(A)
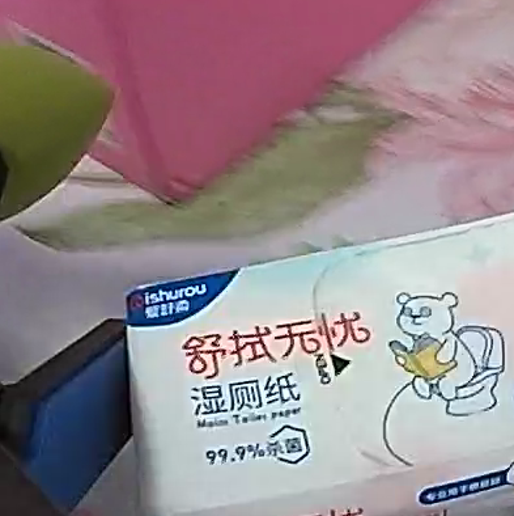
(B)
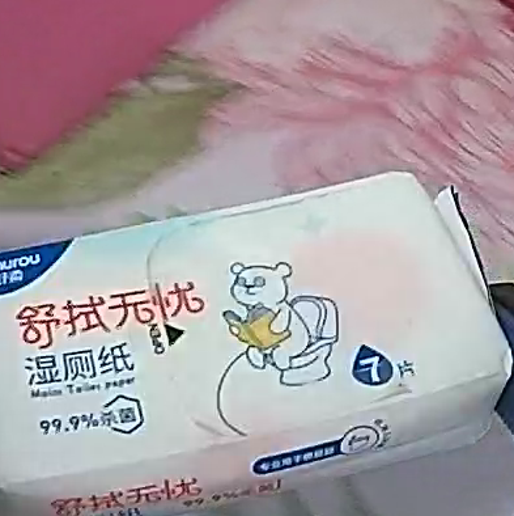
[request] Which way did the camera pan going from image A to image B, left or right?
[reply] right
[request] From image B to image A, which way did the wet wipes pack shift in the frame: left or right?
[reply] right
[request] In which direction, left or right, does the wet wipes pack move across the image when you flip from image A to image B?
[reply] left
